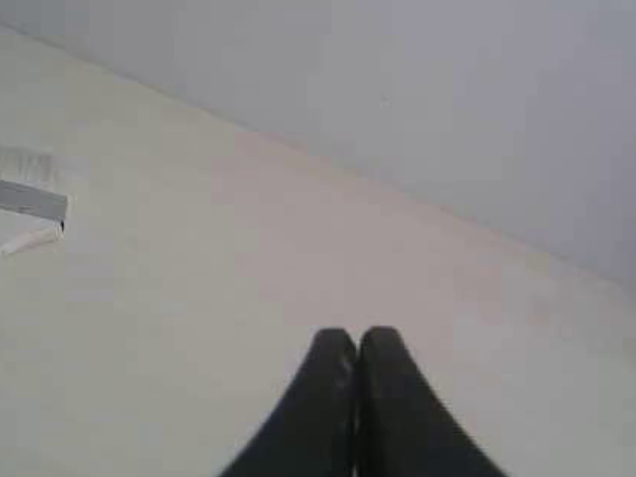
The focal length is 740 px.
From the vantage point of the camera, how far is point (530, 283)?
2.220ft

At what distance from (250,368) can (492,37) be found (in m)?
0.358

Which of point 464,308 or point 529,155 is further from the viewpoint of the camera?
point 529,155

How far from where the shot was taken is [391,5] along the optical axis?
24.04 inches

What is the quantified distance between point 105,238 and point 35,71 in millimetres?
209

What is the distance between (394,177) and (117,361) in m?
0.365

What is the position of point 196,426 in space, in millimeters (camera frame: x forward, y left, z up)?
(389, 61, -94)

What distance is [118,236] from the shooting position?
0.483 meters

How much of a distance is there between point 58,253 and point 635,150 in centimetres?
50.0

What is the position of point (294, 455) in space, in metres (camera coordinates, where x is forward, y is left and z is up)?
(0.083, 0.002, -0.023)

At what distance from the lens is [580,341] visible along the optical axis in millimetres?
631

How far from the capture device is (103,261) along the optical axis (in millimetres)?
459

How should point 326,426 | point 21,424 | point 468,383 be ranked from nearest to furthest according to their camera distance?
point 326,426, point 21,424, point 468,383

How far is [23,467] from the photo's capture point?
13.12 inches

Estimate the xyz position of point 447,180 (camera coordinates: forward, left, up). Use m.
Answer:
(0.697, -0.122, 0.054)

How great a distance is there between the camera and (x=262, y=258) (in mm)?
531

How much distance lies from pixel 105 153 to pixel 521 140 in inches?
14.24

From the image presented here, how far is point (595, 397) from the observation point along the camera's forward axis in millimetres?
571

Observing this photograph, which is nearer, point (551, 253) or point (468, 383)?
point (468, 383)

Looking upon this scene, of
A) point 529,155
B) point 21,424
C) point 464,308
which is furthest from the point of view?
point 529,155

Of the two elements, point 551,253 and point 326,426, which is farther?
point 551,253

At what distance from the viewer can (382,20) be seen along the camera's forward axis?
61.8 cm

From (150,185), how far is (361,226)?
18.1 cm
